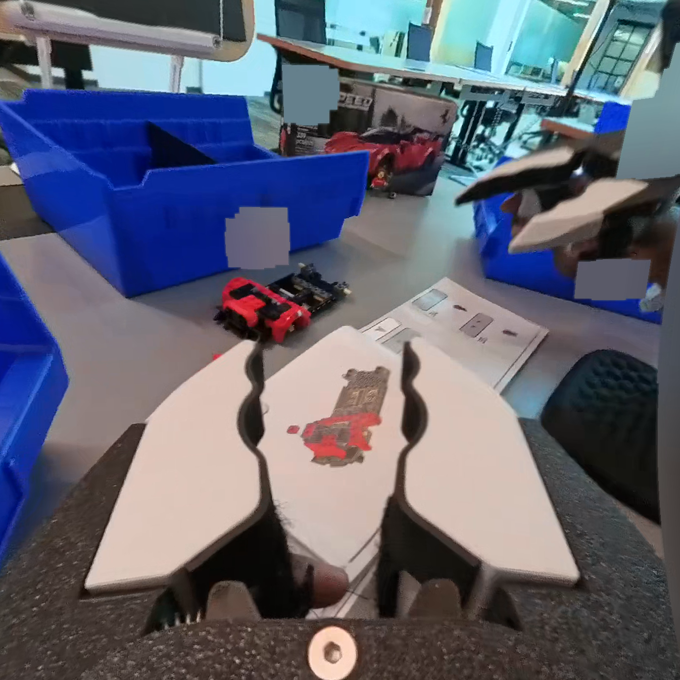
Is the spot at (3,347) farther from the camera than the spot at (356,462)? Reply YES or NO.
NO

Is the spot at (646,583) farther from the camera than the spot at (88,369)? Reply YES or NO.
NO

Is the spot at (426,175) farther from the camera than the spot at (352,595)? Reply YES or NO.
YES

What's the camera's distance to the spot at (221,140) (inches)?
Approximately 21.3 inches

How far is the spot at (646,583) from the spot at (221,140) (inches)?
Approximately 23.5 inches

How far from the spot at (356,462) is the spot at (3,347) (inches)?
Approximately 7.4 inches

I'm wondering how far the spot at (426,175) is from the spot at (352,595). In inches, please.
Approximately 27.4 inches

